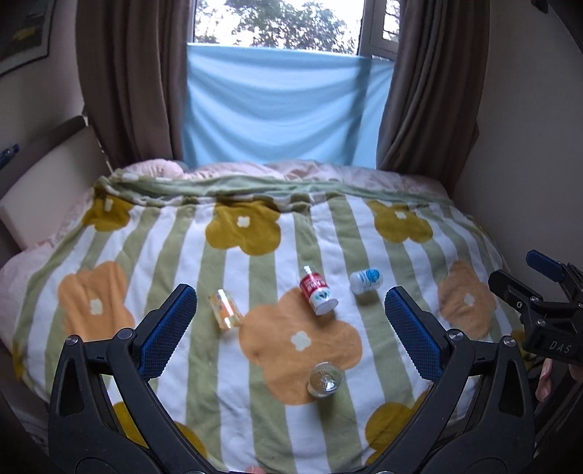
(1) Is the width of the red-and-white plastic bottle under 3 centimetres? (Y/N)
Solution: N.
(2) Could you work out how the red-and-white plastic bottle @ 317,291 must move to reach the small white-and-blue cylindrical tub @ 364,280, in terms of the camera's left/right, up/down and forward/back?
Solution: 12.6 centimetres right, then 1.3 centimetres up, then 3.7 centimetres forward.
